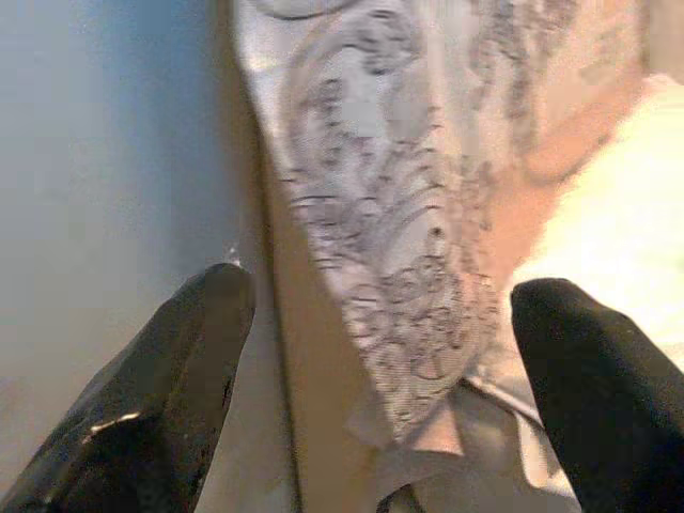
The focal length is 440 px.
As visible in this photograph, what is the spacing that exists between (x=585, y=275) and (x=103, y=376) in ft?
1.588

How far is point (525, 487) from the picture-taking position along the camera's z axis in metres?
0.392

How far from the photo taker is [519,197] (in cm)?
48.9

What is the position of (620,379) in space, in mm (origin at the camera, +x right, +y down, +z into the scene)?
(41, 18, 65)

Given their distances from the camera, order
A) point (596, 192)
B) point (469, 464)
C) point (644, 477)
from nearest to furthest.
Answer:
point (644, 477) < point (469, 464) < point (596, 192)

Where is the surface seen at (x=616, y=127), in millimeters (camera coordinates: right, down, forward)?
(530, -254, 849)

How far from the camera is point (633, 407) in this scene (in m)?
0.062

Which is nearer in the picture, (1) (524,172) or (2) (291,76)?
(2) (291,76)

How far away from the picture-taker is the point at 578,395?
7.5 cm

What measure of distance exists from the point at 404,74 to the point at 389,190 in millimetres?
71

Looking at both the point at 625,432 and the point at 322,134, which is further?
the point at 322,134

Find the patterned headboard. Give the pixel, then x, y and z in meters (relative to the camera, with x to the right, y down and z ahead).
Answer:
[397,215], at (0.033, -0.026, 0.276)

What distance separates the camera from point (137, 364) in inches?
2.53

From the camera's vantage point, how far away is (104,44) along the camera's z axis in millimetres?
254

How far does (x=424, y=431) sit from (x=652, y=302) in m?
0.261

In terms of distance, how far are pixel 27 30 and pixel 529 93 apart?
0.438m

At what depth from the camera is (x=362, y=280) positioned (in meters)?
0.281

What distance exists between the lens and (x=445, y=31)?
0.292 m
